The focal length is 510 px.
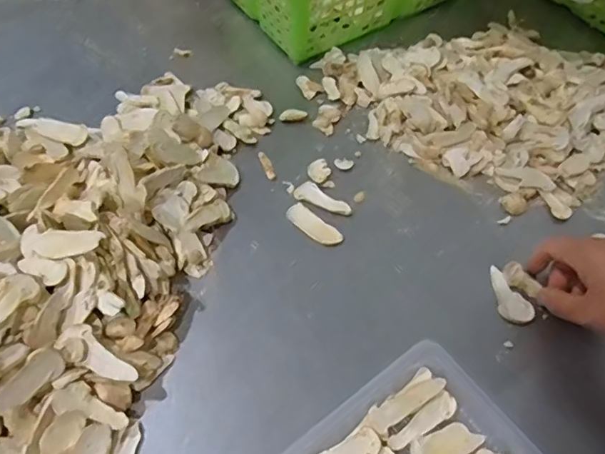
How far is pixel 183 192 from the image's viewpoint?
476 millimetres

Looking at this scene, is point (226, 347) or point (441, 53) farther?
point (441, 53)

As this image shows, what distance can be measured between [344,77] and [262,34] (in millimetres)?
133

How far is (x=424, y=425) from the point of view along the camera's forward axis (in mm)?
383

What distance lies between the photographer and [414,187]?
0.52 metres

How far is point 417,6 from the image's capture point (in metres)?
0.66

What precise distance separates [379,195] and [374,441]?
9.22 inches

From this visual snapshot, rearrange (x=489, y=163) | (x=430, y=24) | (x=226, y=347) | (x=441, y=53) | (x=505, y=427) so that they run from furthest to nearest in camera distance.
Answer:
(x=430, y=24) → (x=441, y=53) → (x=489, y=163) → (x=226, y=347) → (x=505, y=427)

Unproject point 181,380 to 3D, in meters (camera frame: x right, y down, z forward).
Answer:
(-0.096, 0.122, 0.412)

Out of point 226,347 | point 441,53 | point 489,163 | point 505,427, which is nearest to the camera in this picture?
point 505,427

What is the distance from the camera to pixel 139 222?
441 mm

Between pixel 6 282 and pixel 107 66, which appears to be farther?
pixel 107 66

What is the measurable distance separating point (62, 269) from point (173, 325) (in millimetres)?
97

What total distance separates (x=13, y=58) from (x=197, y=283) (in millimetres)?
397

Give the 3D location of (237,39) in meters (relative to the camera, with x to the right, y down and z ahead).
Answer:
(-0.082, -0.239, 0.660)

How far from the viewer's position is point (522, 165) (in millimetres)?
531

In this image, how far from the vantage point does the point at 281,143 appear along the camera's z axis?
55.5cm

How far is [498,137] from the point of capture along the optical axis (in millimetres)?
528

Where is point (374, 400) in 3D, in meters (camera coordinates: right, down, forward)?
(0.055, 0.133, 0.393)

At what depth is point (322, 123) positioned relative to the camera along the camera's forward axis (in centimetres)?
56.7

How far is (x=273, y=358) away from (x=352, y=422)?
0.271 ft

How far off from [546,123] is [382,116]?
0.17 m

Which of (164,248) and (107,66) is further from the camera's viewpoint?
(107,66)
